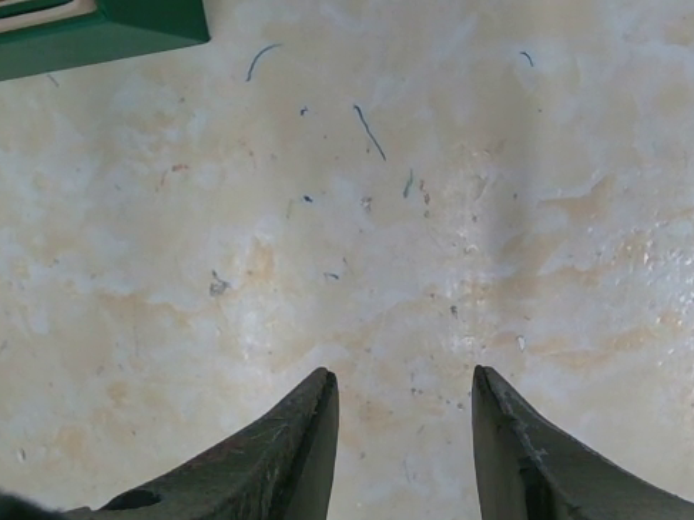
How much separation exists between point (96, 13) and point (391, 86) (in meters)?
0.103

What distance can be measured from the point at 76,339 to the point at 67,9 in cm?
17.4

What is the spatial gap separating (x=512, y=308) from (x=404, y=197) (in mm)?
62

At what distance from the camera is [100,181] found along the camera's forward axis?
0.990 ft

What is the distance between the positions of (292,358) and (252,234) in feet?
0.192

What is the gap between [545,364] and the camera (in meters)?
0.241

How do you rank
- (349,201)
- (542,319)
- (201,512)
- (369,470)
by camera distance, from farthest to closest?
(369,470)
(349,201)
(542,319)
(201,512)

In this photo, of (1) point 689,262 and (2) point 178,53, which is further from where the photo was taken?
(2) point 178,53

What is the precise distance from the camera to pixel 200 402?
30.8 cm

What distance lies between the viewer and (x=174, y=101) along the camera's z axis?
0.915 feet

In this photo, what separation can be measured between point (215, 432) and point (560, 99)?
0.724 feet

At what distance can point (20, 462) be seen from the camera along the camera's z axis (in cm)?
36.3

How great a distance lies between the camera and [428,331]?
0.842 feet

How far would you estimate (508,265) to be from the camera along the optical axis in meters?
0.239

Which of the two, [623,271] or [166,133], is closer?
[623,271]

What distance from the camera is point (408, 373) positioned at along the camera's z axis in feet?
0.867

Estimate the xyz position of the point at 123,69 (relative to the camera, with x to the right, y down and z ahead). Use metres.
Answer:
(-0.096, -0.082, 0.285)

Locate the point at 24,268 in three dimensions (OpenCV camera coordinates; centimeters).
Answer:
(-16.1, 0.5, 33.0)

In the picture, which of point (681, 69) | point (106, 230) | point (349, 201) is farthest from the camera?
point (106, 230)

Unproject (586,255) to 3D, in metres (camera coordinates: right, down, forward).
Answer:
(0.092, -0.002, 0.227)

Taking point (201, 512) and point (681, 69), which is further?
point (681, 69)

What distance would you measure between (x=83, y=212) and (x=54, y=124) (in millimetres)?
42

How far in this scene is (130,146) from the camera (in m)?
0.292
